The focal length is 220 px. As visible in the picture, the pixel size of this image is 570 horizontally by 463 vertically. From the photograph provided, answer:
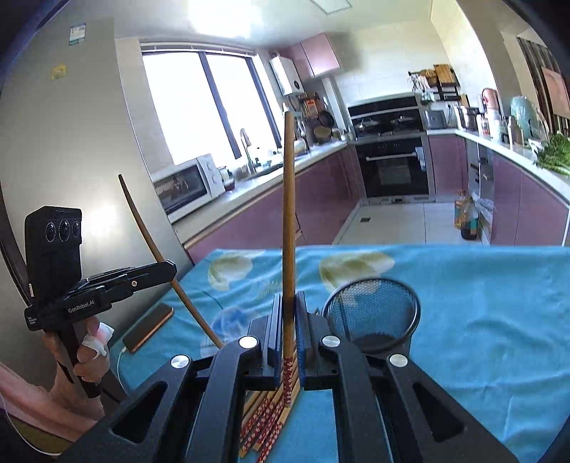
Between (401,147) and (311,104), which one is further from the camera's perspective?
(311,104)

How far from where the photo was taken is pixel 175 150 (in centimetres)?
131.7

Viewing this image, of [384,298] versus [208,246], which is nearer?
[384,298]

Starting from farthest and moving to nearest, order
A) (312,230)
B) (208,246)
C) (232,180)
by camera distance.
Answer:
(312,230) > (232,180) > (208,246)

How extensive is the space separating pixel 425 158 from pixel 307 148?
1.329 meters

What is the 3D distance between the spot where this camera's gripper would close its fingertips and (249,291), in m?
0.298

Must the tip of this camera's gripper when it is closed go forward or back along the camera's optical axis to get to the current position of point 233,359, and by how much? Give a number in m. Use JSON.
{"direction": "back", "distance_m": 0.064}

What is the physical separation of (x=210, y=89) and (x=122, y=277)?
6.700ft

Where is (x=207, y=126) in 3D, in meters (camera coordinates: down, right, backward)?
(-0.990, -0.655, -1.535)

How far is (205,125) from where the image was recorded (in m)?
1.512

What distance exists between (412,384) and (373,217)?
7.525 feet

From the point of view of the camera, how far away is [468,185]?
1431mm

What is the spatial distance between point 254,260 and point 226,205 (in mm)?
477

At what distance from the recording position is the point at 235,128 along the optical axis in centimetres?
181.1

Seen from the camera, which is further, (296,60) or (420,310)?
(296,60)

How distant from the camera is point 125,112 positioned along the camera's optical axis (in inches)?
16.70

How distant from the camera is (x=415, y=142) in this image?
1.743 metres

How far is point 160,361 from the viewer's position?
30.2 centimetres

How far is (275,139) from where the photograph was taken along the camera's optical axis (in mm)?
2305

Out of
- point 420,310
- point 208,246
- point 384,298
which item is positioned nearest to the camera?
point 420,310

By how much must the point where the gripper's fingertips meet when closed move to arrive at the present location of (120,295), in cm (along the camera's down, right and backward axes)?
(0.1, -13.0, -0.2)

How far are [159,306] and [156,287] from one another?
0.107 meters

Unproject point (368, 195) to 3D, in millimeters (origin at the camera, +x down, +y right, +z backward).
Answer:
(-591, 950, -2366)

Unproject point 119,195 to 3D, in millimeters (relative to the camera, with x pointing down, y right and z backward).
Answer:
(-139, -454, -456)

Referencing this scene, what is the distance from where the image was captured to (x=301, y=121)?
228.6 centimetres

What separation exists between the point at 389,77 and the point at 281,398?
300.2 centimetres

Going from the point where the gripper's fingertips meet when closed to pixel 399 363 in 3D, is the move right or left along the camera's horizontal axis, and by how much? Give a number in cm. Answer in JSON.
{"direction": "right", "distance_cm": 3.9}
